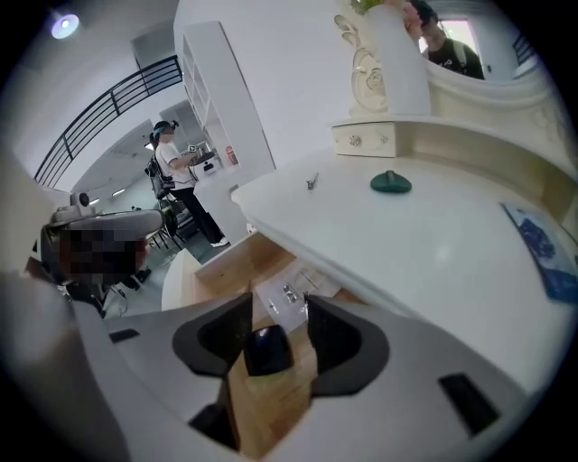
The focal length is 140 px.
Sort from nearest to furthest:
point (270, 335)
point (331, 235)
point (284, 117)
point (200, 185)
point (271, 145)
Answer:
point (331, 235) < point (270, 335) < point (284, 117) < point (271, 145) < point (200, 185)

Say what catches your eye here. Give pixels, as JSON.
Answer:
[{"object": "upper-level railing", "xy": [109, 109]}]

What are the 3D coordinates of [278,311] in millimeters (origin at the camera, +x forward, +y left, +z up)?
(208, 10, -135)

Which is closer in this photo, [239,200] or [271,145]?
[239,200]

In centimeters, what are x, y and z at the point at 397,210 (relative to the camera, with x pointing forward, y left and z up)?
(11.7, -11.8, 2.1)

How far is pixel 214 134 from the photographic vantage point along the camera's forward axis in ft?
3.506

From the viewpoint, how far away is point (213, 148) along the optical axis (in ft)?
4.010

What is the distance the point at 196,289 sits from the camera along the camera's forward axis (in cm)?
21.0

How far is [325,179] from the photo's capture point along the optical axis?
229 millimetres

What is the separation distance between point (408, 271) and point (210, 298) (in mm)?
309

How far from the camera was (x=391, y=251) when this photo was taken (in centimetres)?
8.9

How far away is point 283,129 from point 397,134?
2.023ft

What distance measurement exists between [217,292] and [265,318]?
134 mm

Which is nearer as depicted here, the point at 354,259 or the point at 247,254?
the point at 354,259

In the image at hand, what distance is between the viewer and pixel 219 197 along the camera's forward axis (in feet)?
2.746

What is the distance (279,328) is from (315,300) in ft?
0.442

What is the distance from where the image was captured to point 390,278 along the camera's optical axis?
2.98 inches

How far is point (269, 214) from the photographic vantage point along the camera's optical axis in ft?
0.632
